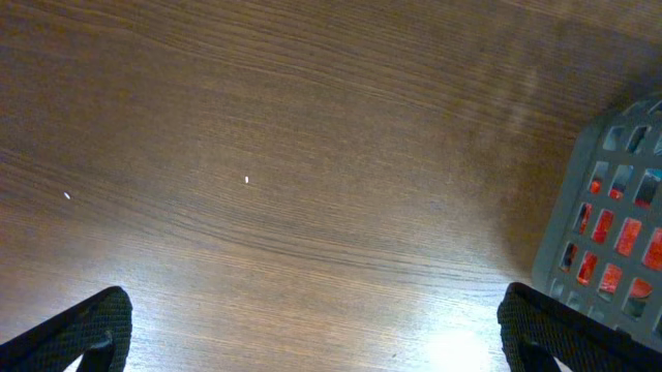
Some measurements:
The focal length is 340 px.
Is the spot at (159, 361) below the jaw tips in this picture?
yes
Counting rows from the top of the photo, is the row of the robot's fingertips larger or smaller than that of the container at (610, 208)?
larger
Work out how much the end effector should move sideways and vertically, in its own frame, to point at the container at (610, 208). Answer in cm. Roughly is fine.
22 centimeters right; 6 centimeters down
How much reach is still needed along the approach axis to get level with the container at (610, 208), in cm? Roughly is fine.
16 centimeters
